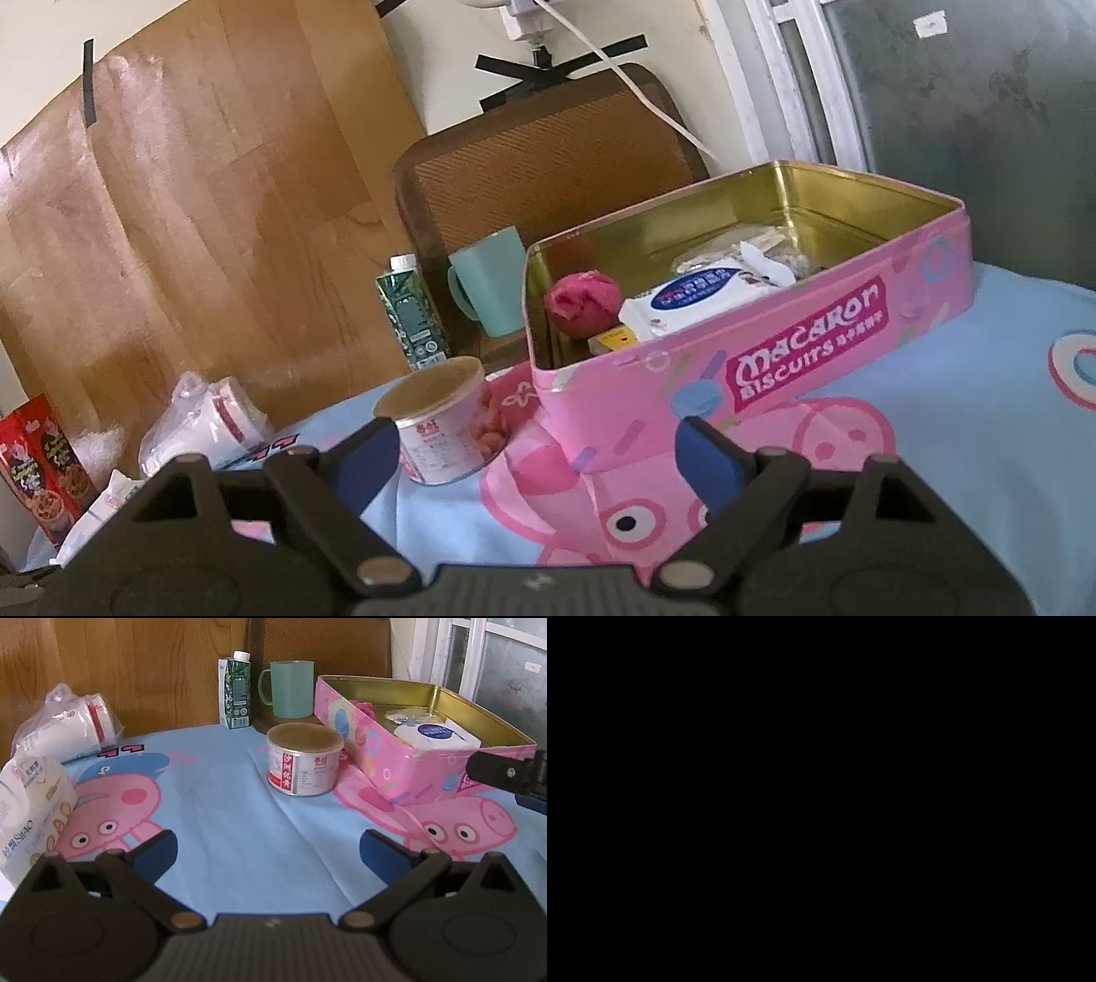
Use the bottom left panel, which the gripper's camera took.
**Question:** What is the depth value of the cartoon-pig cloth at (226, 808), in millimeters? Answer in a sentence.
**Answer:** Measured from the camera, the cartoon-pig cloth at (226, 808) is 291 millimeters away.

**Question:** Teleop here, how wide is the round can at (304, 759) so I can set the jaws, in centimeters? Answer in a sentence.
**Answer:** Measured across, the round can at (304, 759) comes to 7.7 centimeters.

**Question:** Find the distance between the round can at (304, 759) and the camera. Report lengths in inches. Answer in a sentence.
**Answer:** Looking through the camera, the round can at (304, 759) is about 11.5 inches away.

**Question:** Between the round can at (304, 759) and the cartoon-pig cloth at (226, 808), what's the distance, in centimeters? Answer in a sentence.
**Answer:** The vector from the round can at (304, 759) to the cartoon-pig cloth at (226, 808) has a length of 9.4 centimeters.

